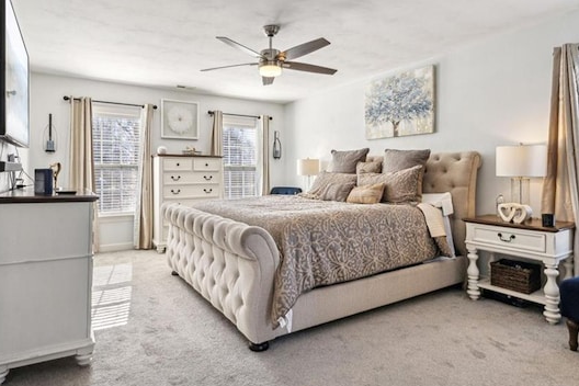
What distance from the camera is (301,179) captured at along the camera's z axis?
20.9 ft

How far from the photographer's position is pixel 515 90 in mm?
3373

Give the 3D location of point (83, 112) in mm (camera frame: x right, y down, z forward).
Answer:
(-2925, -1148, 4761)

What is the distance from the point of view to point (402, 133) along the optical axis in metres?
4.41

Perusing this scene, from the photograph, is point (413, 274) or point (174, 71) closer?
point (413, 274)

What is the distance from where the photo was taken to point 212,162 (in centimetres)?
532

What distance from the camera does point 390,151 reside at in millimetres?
4112

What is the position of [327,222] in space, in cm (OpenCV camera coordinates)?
(28, 22, 263)

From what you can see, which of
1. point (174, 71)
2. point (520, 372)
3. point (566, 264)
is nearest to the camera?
point (520, 372)

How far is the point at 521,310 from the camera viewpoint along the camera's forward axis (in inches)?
118

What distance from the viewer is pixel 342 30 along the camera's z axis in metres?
3.27

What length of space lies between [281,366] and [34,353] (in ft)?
4.53

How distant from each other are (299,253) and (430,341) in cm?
106

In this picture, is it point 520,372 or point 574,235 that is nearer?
point 520,372

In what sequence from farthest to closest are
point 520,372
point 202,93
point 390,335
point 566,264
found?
point 202,93 → point 566,264 → point 390,335 → point 520,372

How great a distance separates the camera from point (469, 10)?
2.91 meters

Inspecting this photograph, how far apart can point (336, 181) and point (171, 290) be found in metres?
2.20

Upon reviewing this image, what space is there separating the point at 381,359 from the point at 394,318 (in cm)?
68

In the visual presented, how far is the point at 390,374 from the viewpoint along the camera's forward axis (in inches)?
80.2

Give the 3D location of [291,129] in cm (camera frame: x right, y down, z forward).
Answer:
(2, -121, 659)

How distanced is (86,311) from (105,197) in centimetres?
355

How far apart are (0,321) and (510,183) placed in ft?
13.5

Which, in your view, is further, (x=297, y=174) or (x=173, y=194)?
(x=297, y=174)
